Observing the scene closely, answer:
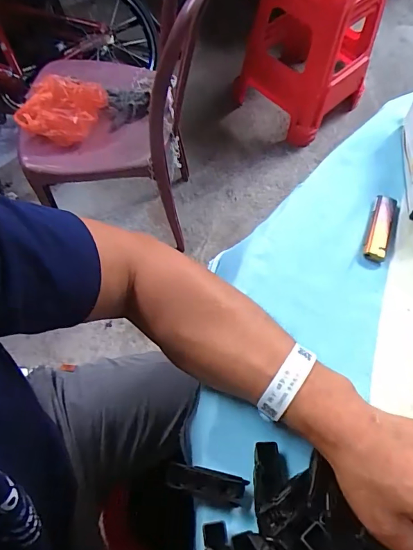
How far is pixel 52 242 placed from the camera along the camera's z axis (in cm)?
31.9

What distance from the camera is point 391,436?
300mm

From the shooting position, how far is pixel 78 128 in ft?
3.31

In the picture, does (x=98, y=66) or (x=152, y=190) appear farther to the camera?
(x=152, y=190)

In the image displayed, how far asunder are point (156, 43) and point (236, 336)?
1888mm

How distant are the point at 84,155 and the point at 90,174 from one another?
5.2cm

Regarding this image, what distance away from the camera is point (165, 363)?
0.65 meters

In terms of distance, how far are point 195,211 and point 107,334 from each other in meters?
0.55

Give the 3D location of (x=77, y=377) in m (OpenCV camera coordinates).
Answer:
(-0.198, 0.159, 0.639)

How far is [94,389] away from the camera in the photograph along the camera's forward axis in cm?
63.2

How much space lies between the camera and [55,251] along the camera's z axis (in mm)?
319

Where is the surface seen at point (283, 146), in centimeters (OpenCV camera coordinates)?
(31.4, -52.7, 170.0)

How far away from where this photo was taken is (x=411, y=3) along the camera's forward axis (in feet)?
7.21

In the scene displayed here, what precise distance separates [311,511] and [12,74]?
161.4cm

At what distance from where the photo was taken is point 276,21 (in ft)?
5.22

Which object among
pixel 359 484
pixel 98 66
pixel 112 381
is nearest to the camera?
pixel 359 484

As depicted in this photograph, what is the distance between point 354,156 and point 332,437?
0.34 m

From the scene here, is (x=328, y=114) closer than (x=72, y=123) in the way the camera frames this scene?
No

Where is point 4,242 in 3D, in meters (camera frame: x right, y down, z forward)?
(-0.143, -0.023, 0.293)

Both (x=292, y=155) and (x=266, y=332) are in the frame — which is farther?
(x=292, y=155)

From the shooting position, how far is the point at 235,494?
0.34m

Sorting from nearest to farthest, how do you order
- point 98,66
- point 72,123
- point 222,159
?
1. point 72,123
2. point 98,66
3. point 222,159

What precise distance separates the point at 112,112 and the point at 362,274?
90.2cm
